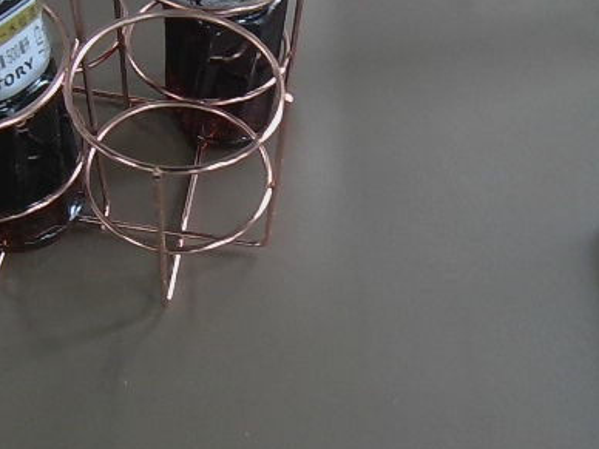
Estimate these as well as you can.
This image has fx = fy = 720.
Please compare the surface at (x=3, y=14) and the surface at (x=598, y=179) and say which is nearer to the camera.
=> The surface at (x=3, y=14) sits closer.
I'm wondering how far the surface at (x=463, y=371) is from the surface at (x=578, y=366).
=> Roughly 61 mm.
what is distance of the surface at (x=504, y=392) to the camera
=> 360 mm or so.
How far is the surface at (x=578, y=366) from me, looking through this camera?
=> I'd say 374 mm.
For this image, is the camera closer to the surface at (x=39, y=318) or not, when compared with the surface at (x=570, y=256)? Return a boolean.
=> True
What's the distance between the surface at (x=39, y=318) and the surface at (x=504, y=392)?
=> 233 mm or so.
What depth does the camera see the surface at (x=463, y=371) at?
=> The depth is 363 mm.
